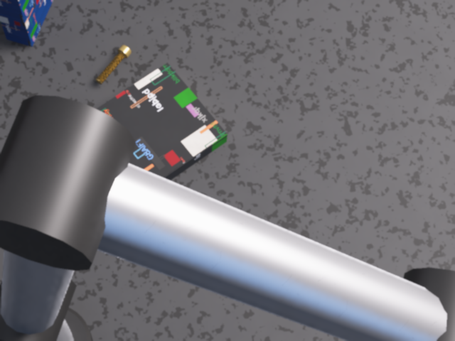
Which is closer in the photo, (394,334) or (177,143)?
(394,334)

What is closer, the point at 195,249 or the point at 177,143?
the point at 195,249

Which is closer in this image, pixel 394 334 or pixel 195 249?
pixel 195 249

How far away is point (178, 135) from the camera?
1144 millimetres

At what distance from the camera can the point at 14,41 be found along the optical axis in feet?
3.96

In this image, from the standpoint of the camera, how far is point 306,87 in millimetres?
1203

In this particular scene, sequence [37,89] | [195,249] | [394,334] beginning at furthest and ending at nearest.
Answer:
[37,89] > [394,334] > [195,249]

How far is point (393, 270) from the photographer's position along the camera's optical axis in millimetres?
1114

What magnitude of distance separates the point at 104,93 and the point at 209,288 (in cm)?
66.0

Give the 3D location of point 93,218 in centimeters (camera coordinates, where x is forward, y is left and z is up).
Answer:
(50.1, 7.2, -2.6)

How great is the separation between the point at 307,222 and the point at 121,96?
0.911 feet

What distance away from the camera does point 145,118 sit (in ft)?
3.77

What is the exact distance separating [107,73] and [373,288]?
0.66 meters

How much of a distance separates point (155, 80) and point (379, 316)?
2.063ft

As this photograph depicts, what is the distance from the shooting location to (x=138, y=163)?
3.699 feet

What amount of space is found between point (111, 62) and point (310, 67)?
255 millimetres

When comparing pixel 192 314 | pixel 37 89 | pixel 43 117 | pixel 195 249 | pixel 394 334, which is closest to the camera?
pixel 43 117

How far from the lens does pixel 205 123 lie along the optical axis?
1151 mm

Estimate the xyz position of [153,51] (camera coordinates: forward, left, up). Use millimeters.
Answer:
(1213, 96, 154)

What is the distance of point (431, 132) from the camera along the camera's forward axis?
3.889ft

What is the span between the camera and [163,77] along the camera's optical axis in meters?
1.17

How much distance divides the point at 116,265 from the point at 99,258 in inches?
0.86

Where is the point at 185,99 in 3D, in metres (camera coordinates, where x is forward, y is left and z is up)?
(1.163, 0.052, 0.088)
